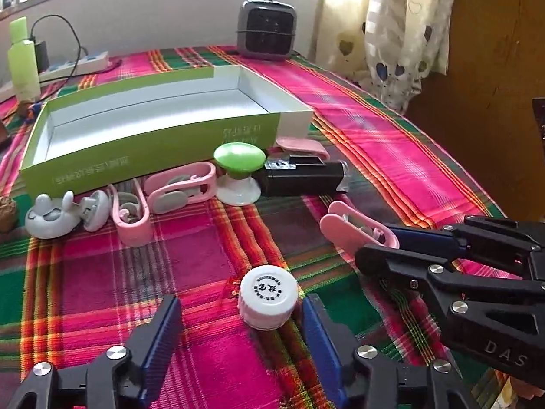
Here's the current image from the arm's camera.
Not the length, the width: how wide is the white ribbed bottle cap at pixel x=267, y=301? Close to 2.6 centimeters.
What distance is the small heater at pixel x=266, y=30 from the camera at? 41.3 centimeters, roughly.
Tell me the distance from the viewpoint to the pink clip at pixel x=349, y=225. That's 14.0 centimeters.
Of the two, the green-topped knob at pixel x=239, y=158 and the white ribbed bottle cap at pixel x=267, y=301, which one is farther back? I think the green-topped knob.
